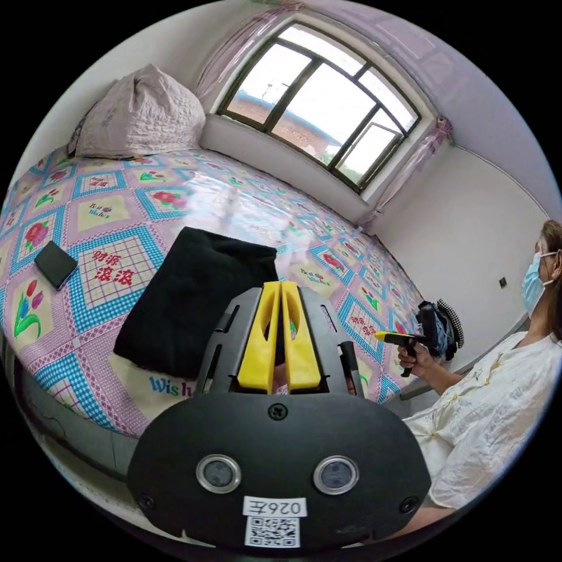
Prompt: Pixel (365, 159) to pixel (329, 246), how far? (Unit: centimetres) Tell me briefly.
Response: That's roughly 182.1 cm.

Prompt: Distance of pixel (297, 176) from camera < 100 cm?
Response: No

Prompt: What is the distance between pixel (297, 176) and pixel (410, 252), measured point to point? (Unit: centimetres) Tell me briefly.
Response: Roughly 170.6 cm in a straight line.

